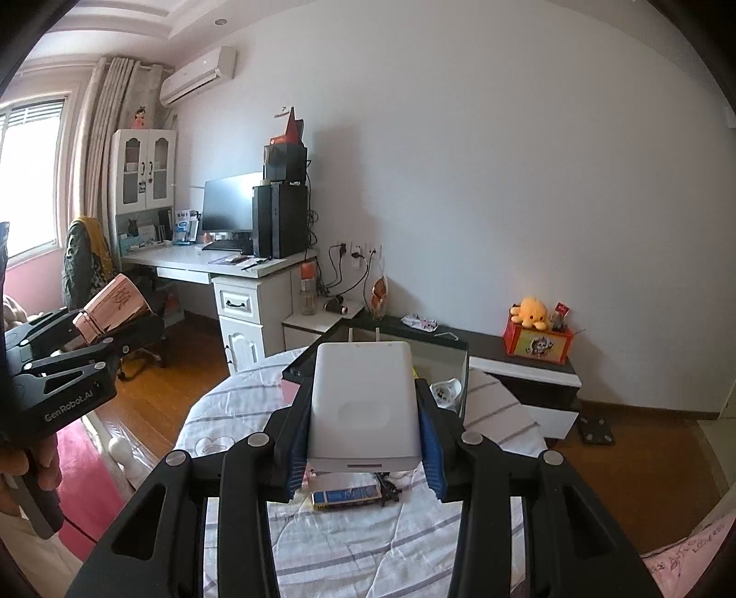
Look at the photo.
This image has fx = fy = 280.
depth reading for the white charger at 366,405	3.7 in
depth reading for the round desk at 221,414	15.1 in
depth reading for the spot at pixel 330,200	57.4 in
depth reading for the spot at pixel 298,303	56.4 in
depth reading for the spot at pixel 284,122	44.9 in
